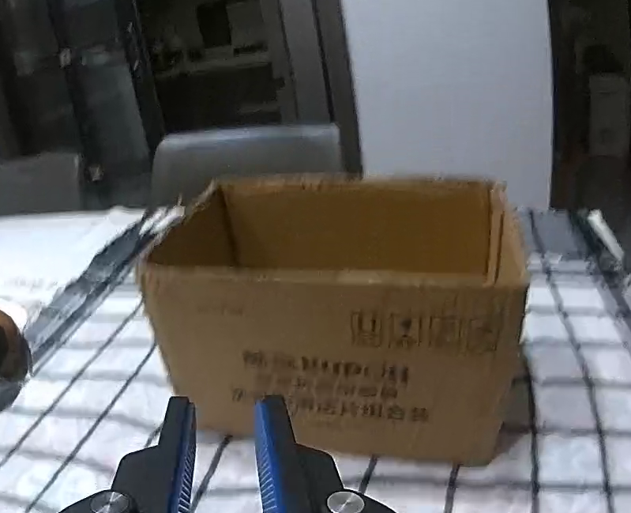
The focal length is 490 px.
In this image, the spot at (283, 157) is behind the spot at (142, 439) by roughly 44 centimetres.
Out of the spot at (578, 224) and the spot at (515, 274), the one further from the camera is the spot at (578, 224).
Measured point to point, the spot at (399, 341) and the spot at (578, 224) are 48 centimetres apart.
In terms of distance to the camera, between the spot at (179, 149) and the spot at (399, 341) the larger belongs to the spot at (179, 149).
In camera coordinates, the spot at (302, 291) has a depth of 26 centimetres.
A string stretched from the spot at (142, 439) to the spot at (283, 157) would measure 54 centimetres.
